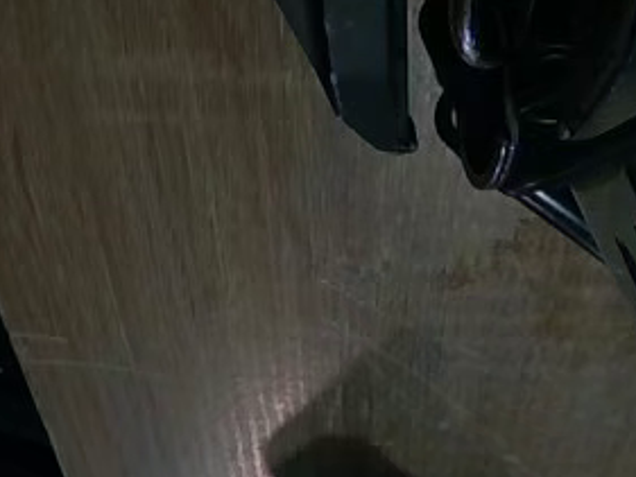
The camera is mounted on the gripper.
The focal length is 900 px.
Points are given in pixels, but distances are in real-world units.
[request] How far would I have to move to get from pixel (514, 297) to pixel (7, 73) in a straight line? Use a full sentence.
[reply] A string stretched from pixel (514, 297) to pixel (7, 73) would measure 109 millimeters.
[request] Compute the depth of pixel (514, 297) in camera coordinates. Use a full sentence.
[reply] The distance between the camera and pixel (514, 297) comes out to 190 millimeters.
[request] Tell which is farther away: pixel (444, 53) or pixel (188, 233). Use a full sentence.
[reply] Between pixel (444, 53) and pixel (188, 233), the one lying at greater depth is pixel (188, 233).
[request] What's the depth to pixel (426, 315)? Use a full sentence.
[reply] Measured from the camera, pixel (426, 315) is 198 millimeters away.
